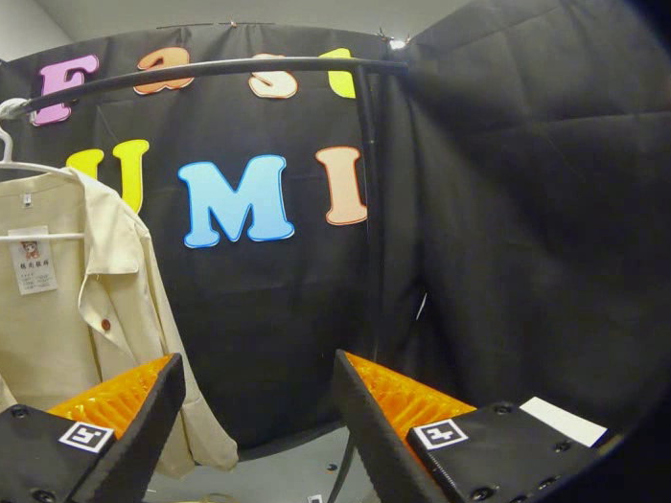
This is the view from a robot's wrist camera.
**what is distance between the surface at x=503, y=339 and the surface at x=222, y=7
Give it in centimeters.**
I'd say 283.5 centimeters.

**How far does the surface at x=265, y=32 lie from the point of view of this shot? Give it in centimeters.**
Approximately 90.8 centimeters.

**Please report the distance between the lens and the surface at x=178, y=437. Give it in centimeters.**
The camera is 39.2 centimeters from the surface at x=178, y=437.

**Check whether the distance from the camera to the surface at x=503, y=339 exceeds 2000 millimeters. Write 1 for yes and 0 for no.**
0

